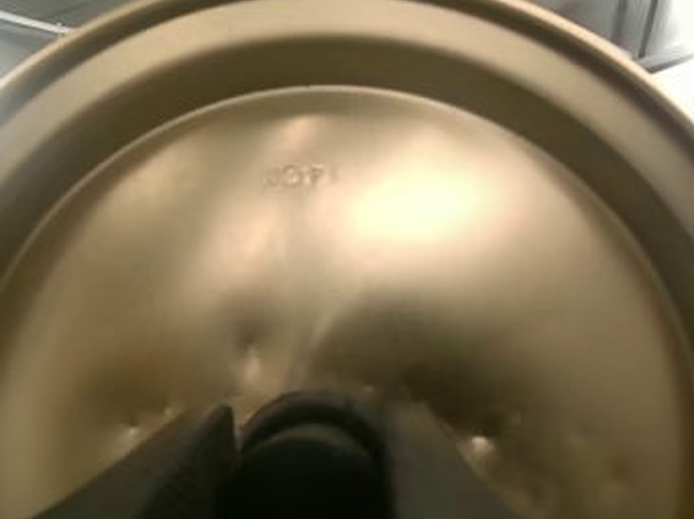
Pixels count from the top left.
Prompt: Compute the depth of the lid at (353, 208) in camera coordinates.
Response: 14.3 centimetres

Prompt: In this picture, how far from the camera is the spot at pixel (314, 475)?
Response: 11.6 centimetres

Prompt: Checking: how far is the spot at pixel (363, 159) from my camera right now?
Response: 14.3 centimetres

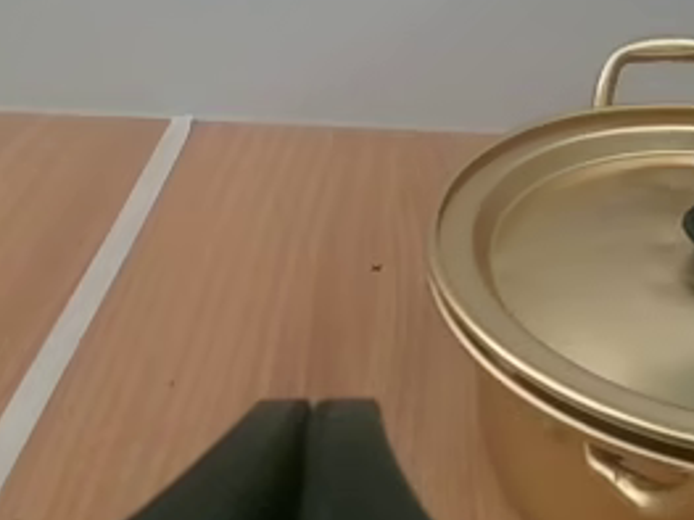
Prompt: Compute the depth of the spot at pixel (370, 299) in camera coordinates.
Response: 38.3 centimetres

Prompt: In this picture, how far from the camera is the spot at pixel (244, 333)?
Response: 36.8 centimetres

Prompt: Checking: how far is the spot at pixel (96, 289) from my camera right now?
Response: 39.2 centimetres

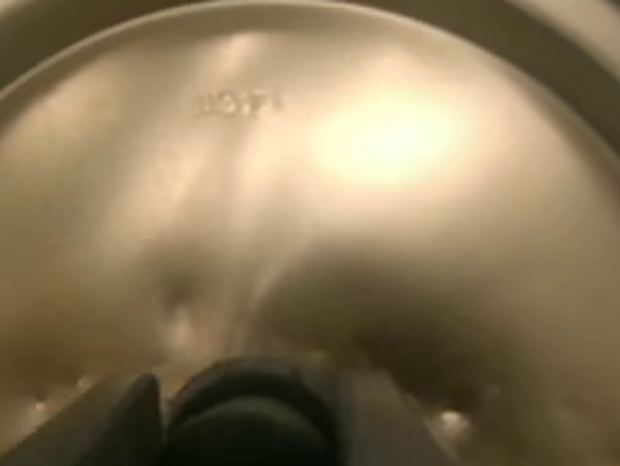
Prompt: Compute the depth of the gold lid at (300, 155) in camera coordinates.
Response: 14.1 centimetres

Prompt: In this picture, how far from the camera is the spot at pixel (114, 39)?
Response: 14.0 centimetres

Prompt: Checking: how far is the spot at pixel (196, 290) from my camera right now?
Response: 14.2 centimetres

